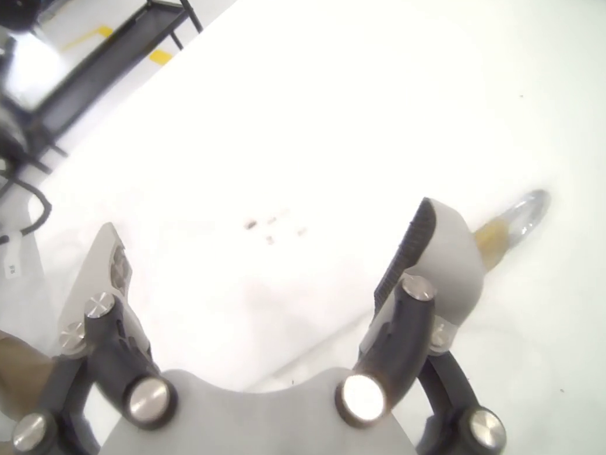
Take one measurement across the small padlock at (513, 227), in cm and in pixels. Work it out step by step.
True size ~ 2.0 cm
Opposite edges: (501, 214), (524, 238)
Size in the image = sqrt((524 - 501)**2 + (238 - 214)**2) = 33 px
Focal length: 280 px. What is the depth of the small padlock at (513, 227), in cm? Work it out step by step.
Distance = focal length * true size / size in the image = 280 * 2.0 / 33 = 17.0 cm
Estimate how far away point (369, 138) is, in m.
0.246
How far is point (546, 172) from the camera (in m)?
0.183
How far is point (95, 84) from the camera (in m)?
0.980
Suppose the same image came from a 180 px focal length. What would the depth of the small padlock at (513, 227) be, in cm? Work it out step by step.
Distance = focal length * true size / size in the image = 180 * 2.0 / 33 = 10.9 cm
